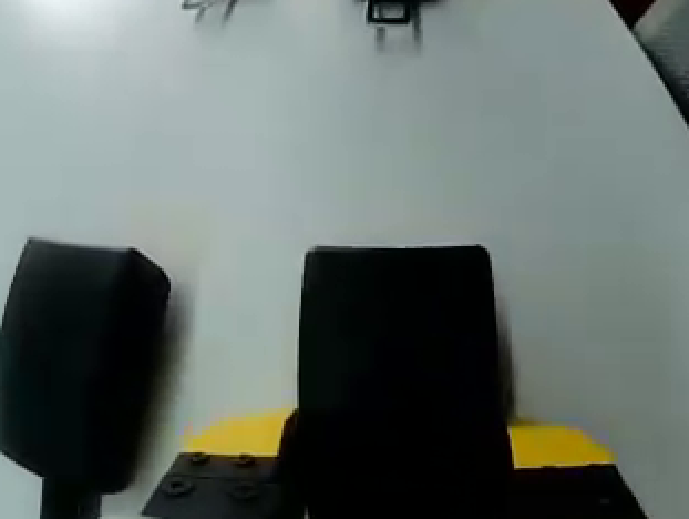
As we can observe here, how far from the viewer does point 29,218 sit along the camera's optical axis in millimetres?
169

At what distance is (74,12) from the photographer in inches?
9.63

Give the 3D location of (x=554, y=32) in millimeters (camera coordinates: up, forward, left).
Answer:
(114, 201, -106)

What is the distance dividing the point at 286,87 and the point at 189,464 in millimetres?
156

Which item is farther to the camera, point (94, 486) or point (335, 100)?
point (335, 100)

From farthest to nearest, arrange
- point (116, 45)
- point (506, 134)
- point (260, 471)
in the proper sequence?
point (116, 45), point (506, 134), point (260, 471)

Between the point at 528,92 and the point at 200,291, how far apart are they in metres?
0.154

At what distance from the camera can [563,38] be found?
198 mm

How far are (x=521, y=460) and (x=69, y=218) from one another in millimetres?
177

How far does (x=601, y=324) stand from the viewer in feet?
0.440

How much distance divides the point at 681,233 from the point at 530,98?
0.280ft

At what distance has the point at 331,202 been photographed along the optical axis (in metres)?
0.162

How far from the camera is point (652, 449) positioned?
114 mm

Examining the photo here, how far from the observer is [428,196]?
161 mm

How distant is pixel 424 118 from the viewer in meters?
0.177

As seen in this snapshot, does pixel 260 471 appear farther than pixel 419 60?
No

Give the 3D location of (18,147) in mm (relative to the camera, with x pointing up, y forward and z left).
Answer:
(48, 189, 165)

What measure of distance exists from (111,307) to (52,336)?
2.1cm

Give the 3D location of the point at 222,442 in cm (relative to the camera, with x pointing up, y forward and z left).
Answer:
(-3.9, 9.3, 2.6)

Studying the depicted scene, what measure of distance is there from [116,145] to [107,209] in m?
0.034

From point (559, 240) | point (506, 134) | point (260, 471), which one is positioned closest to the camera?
point (260, 471)

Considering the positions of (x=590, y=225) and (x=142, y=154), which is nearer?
(x=590, y=225)

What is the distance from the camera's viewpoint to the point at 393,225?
15.6 centimetres
